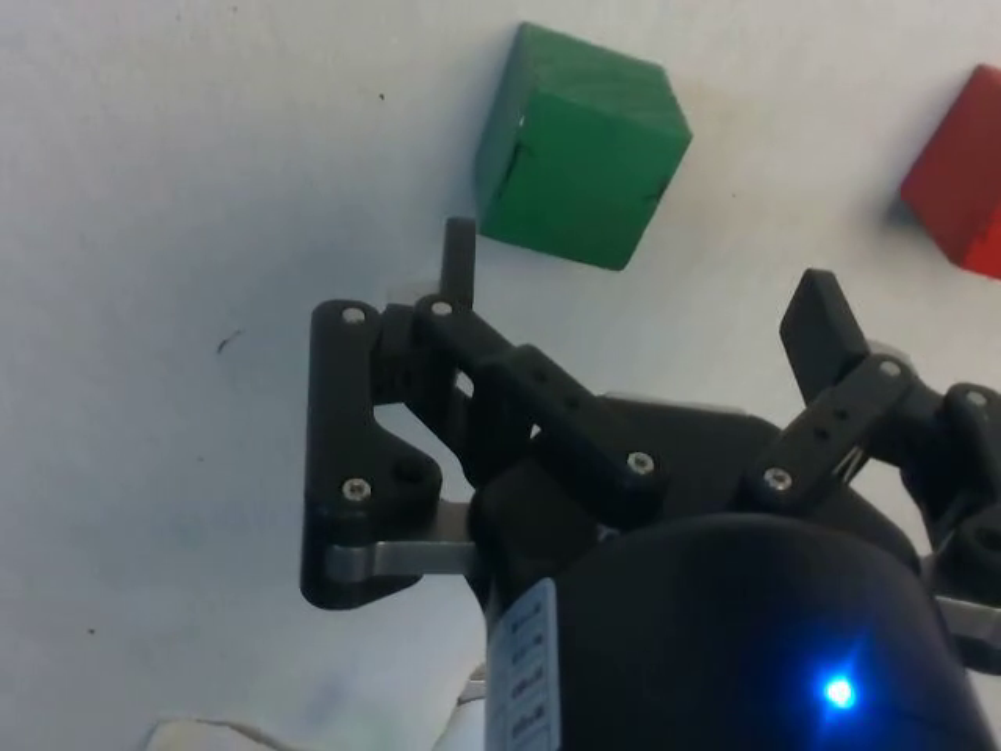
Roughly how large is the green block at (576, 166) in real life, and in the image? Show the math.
True span ≈ 6.5 cm
Opposite edges: (548, 253), (614, 52)
Apparent span = √((614 − 548)² + (253 − 52)²) = 212 px
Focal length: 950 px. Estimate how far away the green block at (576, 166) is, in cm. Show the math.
Distance from the camera = focal length × true span / apparent span = 950 × 6.5 / 212 = 29.1 cm
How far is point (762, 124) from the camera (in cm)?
32.2
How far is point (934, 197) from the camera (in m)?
0.325
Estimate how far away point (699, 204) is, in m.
0.341
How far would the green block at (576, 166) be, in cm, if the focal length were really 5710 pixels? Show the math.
Distance from the camera = focal length × true span / apparent span = 5710 × 6.5 / 212 = 175.1 cm
